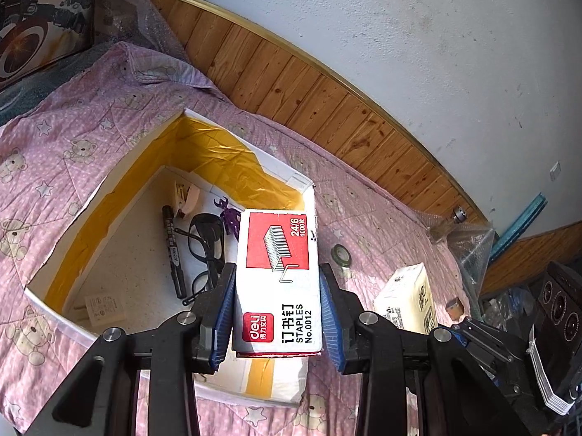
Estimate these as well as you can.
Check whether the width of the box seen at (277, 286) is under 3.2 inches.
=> Yes.
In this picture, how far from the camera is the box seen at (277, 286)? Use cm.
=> The camera is 10.5 centimeters from the box seen at (277, 286).
